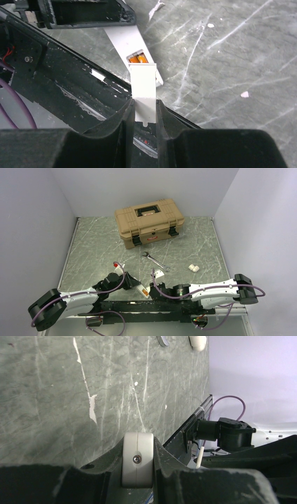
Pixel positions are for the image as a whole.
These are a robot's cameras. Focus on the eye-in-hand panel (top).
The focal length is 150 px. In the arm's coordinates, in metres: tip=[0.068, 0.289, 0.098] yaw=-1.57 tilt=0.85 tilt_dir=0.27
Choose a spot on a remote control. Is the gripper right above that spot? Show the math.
Remote control: pixel (123, 38)
Where the gripper would land: (145, 102)
Error right in the image ≈ -0.037 m
Error up in the image ≈ 0.070 m
Image right, in the arm's axes = (cos(yaw), sin(yaw)) = (cos(-1.57), sin(-1.57)) = (0.001, -1.000)
Image up, in the arm's axes = (-sin(yaw), cos(yaw)) = (1.000, 0.001)
Move = error right × image right + error up × image up = -0.037 × (0.001, -1.000) + 0.070 × (1.000, 0.001) = (0.070, 0.037) m
New position = tip + move = (0.068, 0.289) + (0.070, 0.037) = (0.138, 0.326) m
Distance to move = √(0.070² + 0.037²) = 0.079 m
Lined up (within 0.02 m)? 0.079 ≥ 0.02, so no
